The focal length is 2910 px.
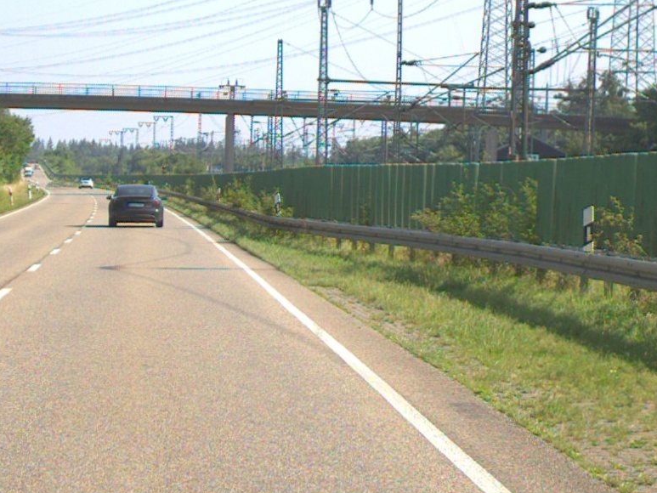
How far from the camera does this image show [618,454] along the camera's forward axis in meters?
16.9

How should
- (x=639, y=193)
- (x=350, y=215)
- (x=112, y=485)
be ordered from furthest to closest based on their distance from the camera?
(x=350, y=215), (x=639, y=193), (x=112, y=485)

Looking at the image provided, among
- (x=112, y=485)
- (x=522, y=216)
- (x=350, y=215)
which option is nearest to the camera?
(x=112, y=485)

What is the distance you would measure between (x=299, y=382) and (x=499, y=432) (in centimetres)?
409

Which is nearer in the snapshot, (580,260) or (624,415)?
(624,415)

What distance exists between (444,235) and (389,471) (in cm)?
3708

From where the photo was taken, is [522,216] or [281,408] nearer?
[281,408]

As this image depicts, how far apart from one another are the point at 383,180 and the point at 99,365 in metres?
36.4

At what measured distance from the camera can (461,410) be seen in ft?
63.6

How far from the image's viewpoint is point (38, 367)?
23397mm

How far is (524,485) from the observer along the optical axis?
14.7 m

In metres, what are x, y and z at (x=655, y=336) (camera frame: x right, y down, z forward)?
(3.29, 0.90, 29.56)

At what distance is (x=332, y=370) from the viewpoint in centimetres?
2342

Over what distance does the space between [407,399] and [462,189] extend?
32105mm

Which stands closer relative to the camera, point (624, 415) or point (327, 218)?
point (624, 415)

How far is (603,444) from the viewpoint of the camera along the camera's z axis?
57.7 feet

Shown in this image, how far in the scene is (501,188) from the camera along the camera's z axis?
48550mm

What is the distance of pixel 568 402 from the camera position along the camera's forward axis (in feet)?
67.2

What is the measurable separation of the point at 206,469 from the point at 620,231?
2113 centimetres

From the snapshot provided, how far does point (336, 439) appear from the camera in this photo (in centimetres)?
1717

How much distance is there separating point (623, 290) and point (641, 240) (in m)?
2.59

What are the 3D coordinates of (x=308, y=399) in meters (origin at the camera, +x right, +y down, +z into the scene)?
(-0.14, 1.05, 20.23)

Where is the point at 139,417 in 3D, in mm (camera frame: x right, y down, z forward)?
(-1208, 1090, 18598)
